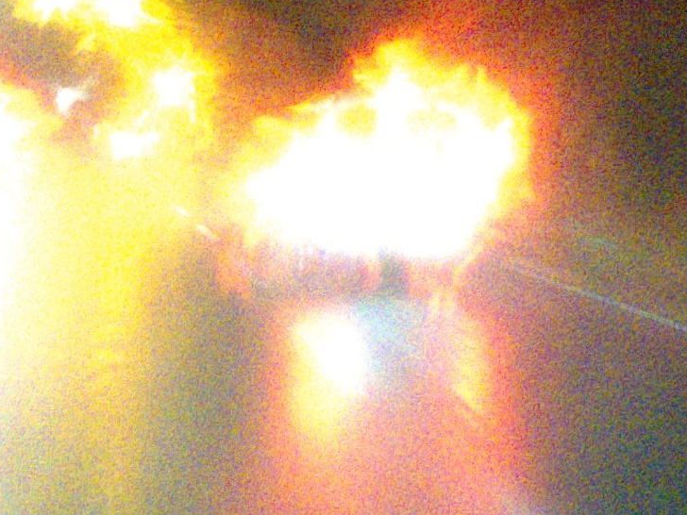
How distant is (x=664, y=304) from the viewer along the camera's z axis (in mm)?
14163

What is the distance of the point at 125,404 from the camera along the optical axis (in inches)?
341

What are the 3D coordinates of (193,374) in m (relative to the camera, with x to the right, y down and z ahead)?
(-0.94, 0.70, 9.62)

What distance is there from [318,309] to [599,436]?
6.54 m

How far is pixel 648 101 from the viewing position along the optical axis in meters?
17.8

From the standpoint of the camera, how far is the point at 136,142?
4922 cm

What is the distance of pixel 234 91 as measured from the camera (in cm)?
1430

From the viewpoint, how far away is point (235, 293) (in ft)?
47.0

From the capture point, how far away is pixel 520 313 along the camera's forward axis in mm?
14586

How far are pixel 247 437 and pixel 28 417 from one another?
1.25m

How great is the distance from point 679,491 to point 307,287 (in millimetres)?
8134

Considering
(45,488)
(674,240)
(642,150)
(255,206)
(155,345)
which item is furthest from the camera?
(642,150)

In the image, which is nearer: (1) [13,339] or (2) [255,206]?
(1) [13,339]

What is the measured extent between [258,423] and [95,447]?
1.05 metres

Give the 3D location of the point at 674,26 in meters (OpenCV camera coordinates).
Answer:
(5.32, -3.57, 25.09)

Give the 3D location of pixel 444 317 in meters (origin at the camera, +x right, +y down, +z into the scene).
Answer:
(0.94, 0.53, 14.61)

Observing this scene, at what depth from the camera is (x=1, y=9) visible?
52837 mm

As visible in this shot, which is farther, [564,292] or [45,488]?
[564,292]

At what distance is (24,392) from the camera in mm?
8922

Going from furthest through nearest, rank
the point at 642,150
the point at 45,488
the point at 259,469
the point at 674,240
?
the point at 642,150, the point at 674,240, the point at 259,469, the point at 45,488

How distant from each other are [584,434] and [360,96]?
271 inches

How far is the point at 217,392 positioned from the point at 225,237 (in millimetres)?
5525
